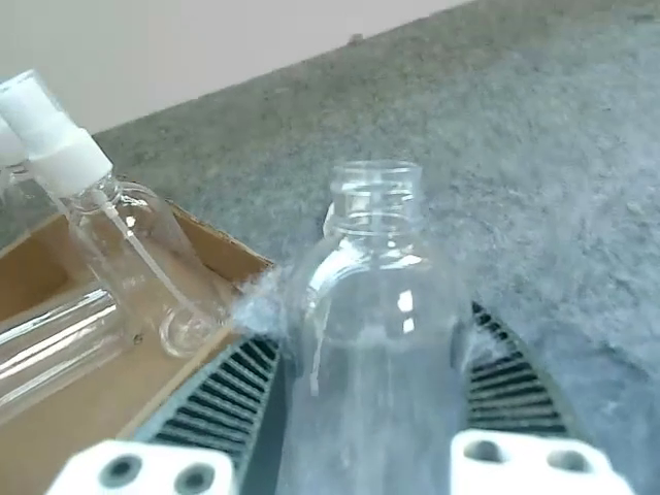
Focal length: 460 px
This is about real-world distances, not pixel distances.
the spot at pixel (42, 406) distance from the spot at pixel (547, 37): 46 centimetres
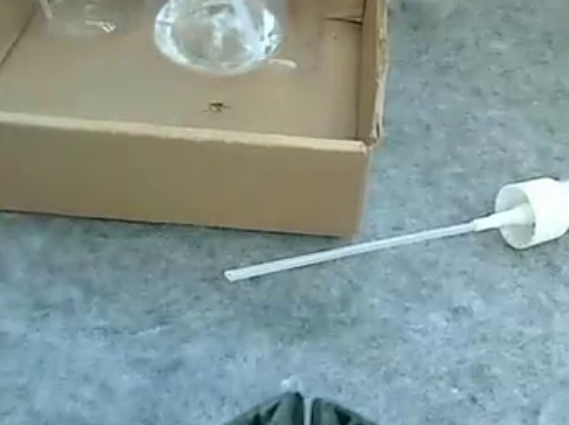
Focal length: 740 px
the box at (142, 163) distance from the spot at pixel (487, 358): 12 centimetres
